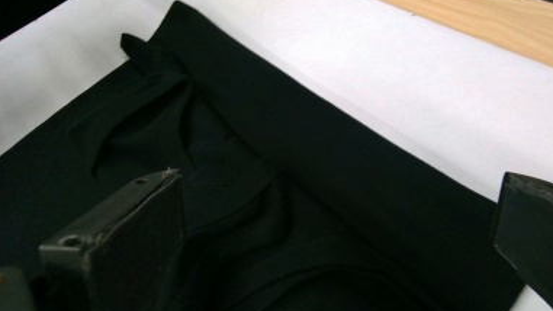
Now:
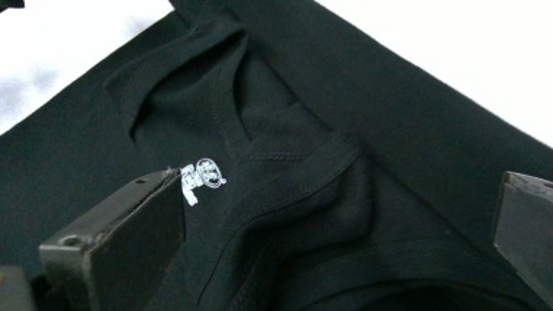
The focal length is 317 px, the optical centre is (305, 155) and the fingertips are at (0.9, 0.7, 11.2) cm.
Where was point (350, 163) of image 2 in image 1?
[267, 184]
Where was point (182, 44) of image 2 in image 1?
[135, 92]
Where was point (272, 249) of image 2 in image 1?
[209, 256]
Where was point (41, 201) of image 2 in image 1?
[10, 237]
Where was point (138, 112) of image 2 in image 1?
[98, 153]
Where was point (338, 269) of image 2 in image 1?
[265, 267]
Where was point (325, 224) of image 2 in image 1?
[252, 232]
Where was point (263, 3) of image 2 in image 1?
[206, 54]
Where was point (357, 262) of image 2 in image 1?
[278, 260]
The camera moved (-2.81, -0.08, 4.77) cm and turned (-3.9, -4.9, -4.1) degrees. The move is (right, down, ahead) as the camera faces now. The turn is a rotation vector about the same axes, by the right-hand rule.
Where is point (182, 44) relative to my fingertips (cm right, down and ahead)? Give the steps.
Match in image 1: (135, 92)
Lens distortion: small
With the camera's turn undone = (135, 92) rotated by (3.9, 4.9, 4.1) degrees = (171, 61)
Disparity in y = 61 − 44 = 17 px
Pixels from centre = 61 − 155 = -94 px
Depth = (focal length × move down − pixels from centre × move ahead) / disparity = (317 × (-0.08) − (-94) × 4.77) / 17 = (-25.36 − (-448.38)) / 17 = 423.02 / 17 = 24.9 cm
Right of the camera ≈ -9.8 cm
Down from the camera ≈ -8.8 cm
From the fingertips = (right, down, depth) − fingertips = (-9.8, -8.8, 24.9) − (0.9, 0.7, 11.2) = (-10.7, -9.5, 13.7) cm
Would the fingertips close on that exact spot? no
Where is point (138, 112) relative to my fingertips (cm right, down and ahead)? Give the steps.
Match in image 1: (98, 153)
Lens distortion: small
With the camera's turn undone = (98, 153) rotated by (3.9, 4.9, 4.1) degrees = (135, 119)
Disparity in y = 119 − 112 = 7 px, too small to triangulate
Depth ≈ 22.4 cm
Right of the camera = (x − centre x) × depth / focal length = (138 − 305) × 22.4 / 317 = -11.8 cm
Down from the camera = (y − centre y) × depth / focal length = (112 − 155) × 22.4 / 317 = -3.0 cm
From the fingertips = (right, down, depth) − fingertips = (-11.8, -3.0, 22.4) − (0.9, 0.7, 11.2) = (-12.7, -3.7, 11.2) cm
Would the fingertips close on that exact spot? no
